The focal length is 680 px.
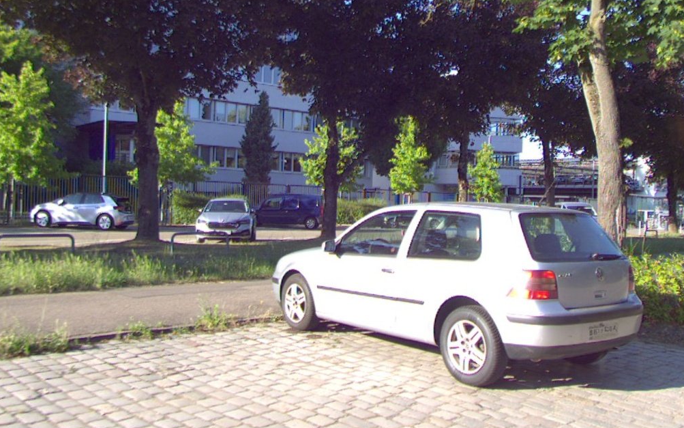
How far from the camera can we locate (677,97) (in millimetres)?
31851

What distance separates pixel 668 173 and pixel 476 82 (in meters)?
22.4

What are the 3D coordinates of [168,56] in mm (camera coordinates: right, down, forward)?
(-4294, -3726, 16487)

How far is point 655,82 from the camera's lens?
29234 millimetres

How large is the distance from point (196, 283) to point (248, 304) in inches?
73.5

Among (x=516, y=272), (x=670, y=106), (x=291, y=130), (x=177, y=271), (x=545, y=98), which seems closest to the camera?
(x=516, y=272)

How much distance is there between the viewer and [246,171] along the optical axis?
53507 millimetres

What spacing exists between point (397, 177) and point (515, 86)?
16.1 meters

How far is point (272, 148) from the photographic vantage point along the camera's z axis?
174 feet

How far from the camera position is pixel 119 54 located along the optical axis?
15.3 meters

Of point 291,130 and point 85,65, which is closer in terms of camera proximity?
point 85,65

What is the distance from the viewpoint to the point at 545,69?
98.5 ft

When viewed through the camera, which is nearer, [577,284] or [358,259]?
[577,284]

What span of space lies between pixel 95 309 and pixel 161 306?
29.5 inches

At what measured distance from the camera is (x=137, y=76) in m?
16.5

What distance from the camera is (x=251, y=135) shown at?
52.0m

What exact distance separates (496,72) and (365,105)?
707 centimetres

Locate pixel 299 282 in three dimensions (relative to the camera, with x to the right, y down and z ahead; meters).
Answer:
(-0.48, 0.74, 7.55)

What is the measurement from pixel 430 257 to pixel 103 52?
13907mm

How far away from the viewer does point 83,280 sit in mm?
9212

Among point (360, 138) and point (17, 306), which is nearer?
point (17, 306)

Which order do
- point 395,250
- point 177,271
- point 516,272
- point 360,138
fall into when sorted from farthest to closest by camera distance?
point 360,138
point 177,271
point 395,250
point 516,272

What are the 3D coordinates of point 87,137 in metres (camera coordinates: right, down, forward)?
(-18.16, -5.22, 47.55)
